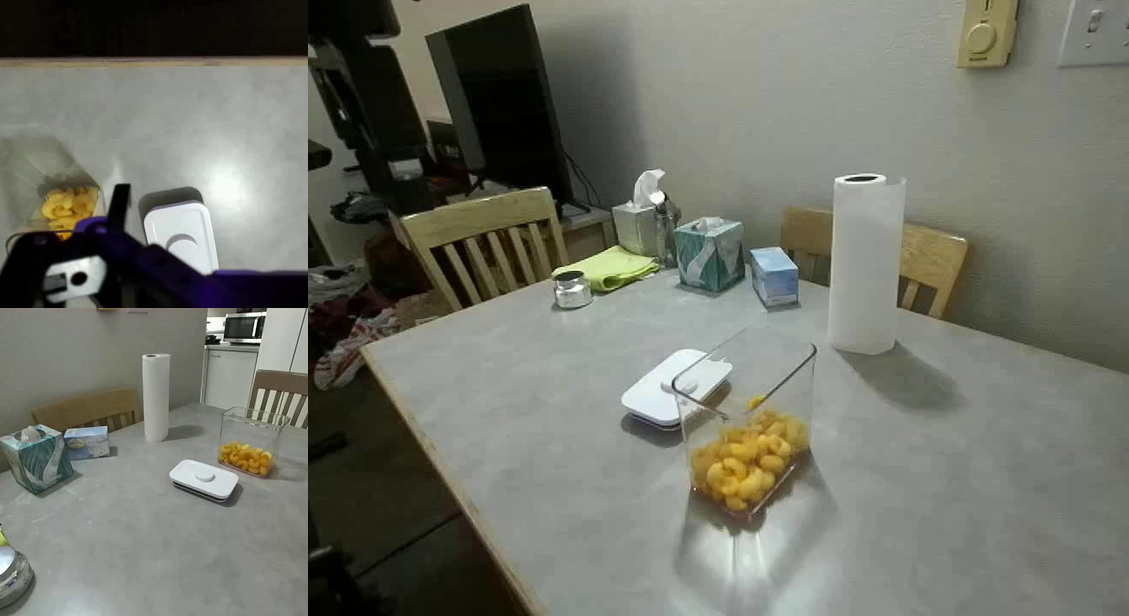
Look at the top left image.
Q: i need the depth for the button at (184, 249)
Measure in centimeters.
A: Somewhere near 55.1 centimeters.
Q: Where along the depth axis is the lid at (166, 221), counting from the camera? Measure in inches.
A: 21.3 inches or so.
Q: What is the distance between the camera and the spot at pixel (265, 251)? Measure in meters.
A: Its depth is about 0.589 meters.
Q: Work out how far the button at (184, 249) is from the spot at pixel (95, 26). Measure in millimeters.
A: ~950 millimeters
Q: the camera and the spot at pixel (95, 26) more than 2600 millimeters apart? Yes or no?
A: no
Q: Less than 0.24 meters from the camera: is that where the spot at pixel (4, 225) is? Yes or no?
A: no
